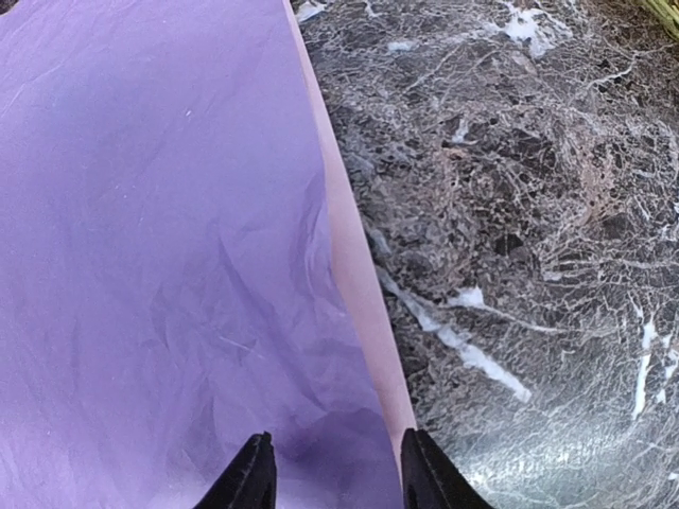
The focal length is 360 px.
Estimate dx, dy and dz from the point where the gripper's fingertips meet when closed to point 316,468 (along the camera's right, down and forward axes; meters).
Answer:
(-0.007, 0.018, 0.016)

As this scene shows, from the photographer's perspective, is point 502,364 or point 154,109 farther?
point 154,109

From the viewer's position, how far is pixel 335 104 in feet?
0.389

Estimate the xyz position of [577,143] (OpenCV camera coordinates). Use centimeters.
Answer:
(9.1, -4.1, 10.8)

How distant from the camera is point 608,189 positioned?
0.105 m

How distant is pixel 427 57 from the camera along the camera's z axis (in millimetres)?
116

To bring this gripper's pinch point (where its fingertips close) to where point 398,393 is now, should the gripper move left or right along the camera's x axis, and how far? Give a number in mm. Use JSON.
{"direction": "right", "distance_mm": 19}

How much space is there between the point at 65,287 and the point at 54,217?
0.032 meters

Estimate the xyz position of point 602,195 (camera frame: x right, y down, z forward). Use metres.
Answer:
(0.099, -0.022, 0.105)

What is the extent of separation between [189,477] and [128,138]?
0.446 feet

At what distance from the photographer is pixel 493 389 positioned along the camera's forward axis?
105 mm

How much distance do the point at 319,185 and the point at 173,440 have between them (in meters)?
0.108

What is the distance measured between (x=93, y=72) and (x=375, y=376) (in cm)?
18.1

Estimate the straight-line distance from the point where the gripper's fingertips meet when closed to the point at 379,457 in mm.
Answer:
24

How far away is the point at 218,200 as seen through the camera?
0.120m

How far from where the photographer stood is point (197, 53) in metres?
0.127

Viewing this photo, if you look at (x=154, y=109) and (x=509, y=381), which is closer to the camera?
(x=509, y=381)

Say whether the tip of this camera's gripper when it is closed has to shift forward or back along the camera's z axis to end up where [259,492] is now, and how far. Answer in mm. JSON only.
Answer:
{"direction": "back", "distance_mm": 22}

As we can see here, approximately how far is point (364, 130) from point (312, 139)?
0.70 inches

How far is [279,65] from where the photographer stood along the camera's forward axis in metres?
0.122

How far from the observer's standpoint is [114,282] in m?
0.123

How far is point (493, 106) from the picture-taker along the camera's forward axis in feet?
0.368

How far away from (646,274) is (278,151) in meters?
0.144

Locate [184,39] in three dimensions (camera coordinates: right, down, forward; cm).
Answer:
(-6.3, -9.2, 12.8)
